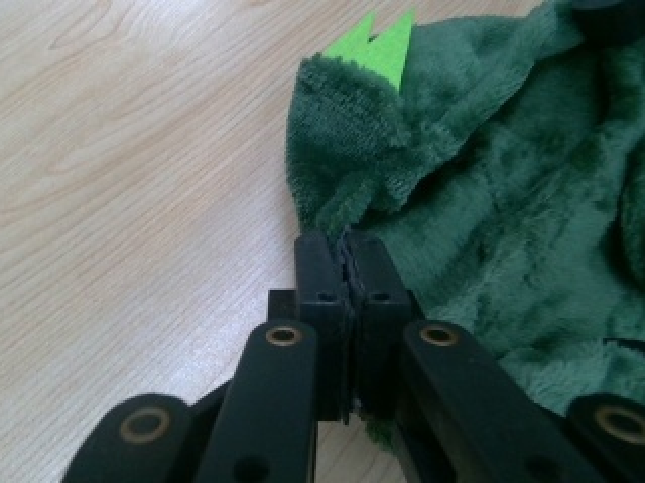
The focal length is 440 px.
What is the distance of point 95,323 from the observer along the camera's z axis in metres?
0.146

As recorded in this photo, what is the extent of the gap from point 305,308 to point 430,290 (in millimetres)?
45

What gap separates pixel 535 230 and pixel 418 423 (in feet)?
0.252

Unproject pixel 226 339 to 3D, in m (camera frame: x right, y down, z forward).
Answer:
(-0.033, 0.034, 0.149)

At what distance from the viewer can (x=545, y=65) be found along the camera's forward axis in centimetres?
14.5

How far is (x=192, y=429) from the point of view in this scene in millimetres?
56

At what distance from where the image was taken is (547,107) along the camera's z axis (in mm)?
146

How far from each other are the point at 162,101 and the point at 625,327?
18.5 cm

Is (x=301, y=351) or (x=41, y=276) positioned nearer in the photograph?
(x=301, y=351)

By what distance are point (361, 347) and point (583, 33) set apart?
113 millimetres

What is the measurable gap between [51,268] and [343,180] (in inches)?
4.41

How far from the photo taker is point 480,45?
127 mm

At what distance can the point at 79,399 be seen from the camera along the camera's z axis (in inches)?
5.41

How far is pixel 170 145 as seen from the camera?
17.1cm

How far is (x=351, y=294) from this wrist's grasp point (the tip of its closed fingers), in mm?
27

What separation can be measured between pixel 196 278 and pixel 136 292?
22mm

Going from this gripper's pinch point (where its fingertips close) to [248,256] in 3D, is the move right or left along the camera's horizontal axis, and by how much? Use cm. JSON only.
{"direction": "left", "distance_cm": 2.8}

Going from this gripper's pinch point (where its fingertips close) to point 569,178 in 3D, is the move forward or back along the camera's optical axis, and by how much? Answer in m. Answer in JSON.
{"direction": "forward", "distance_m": 0.021}

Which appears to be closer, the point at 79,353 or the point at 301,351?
the point at 301,351

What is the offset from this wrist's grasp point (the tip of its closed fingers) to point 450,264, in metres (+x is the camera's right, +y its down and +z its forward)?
(0.032, -0.001, 0.003)

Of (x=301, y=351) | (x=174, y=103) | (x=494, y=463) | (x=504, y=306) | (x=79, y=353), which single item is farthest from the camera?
(x=174, y=103)

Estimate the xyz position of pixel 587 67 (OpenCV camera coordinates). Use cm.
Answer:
(8.5, -5.6, 14.7)

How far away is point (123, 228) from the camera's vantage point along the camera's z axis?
15.8 cm

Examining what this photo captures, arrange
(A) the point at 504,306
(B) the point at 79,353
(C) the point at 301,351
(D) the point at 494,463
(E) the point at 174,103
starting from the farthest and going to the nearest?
(E) the point at 174,103 → (B) the point at 79,353 → (A) the point at 504,306 → (C) the point at 301,351 → (D) the point at 494,463

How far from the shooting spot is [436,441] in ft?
0.224

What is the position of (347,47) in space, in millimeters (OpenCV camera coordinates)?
(7, -54, 122)
